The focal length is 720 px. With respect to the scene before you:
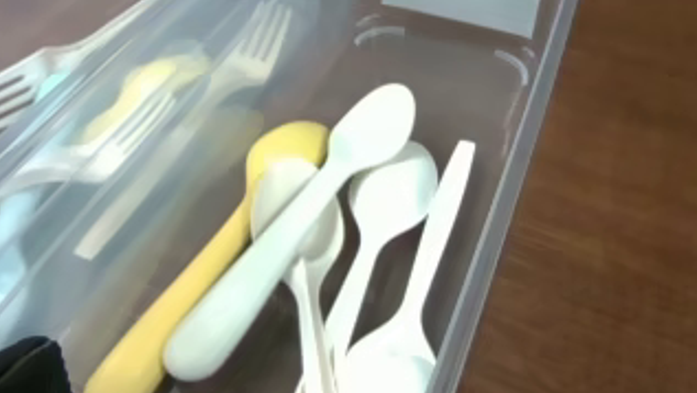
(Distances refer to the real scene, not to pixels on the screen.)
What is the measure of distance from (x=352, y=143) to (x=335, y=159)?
0.036ft

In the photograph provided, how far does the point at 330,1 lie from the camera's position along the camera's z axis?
0.392m

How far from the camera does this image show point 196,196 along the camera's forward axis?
12.62 inches

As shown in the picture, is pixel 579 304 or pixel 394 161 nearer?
pixel 579 304

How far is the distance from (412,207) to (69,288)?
13.8cm

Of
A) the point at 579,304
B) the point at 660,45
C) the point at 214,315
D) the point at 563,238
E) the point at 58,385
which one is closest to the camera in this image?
the point at 58,385

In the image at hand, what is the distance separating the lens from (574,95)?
0.369 m

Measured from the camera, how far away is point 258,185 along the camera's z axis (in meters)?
0.308

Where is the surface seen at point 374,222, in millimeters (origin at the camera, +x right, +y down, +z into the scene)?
(12, 10, 297)

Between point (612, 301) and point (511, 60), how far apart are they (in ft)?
0.518

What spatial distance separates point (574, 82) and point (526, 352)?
171mm

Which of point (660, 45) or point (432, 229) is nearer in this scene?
point (432, 229)

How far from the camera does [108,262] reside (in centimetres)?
29.8

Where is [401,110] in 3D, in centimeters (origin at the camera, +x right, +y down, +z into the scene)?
(2.4, -3.9, 32.2)

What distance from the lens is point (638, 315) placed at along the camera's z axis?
27.8cm

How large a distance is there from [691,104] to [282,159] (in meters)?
0.218

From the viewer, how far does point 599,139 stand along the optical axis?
0.345 metres

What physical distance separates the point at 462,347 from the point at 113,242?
148 mm

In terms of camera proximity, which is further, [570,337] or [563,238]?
[563,238]

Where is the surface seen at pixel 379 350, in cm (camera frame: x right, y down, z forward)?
(1.2, 5.4, 26.0)

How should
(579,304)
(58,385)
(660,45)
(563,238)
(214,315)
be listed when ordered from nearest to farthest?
(58,385) → (214,315) → (579,304) → (563,238) → (660,45)

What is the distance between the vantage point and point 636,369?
262mm

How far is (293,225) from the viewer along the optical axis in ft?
0.937
